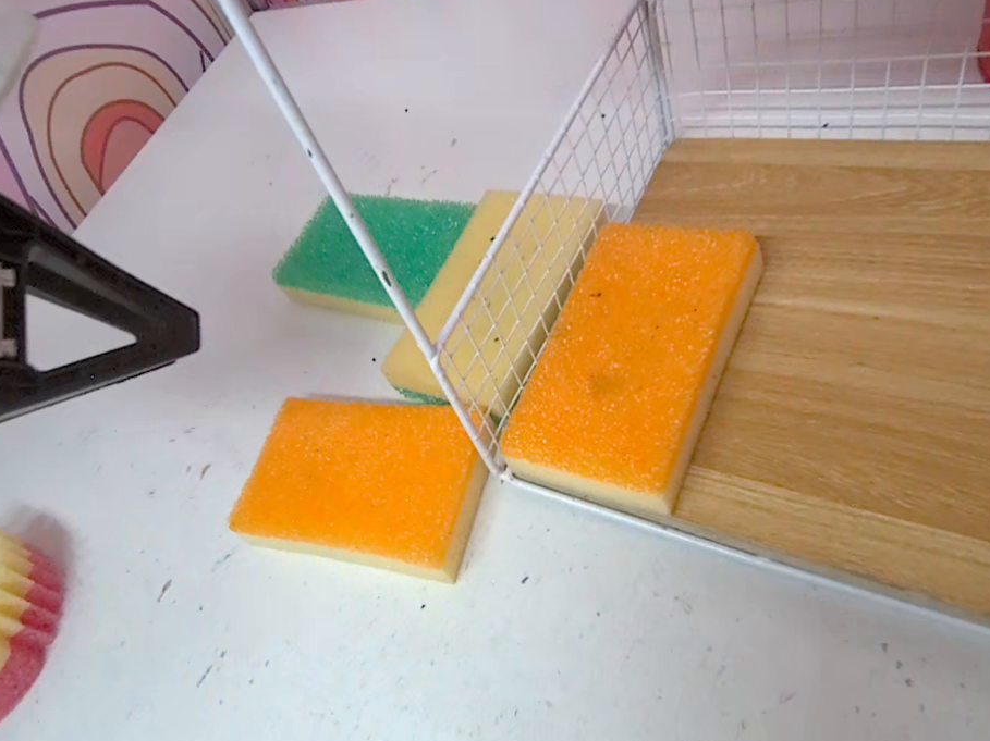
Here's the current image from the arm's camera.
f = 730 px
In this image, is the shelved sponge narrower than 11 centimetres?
yes
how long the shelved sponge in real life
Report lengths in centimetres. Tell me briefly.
close to 11.8 centimetres
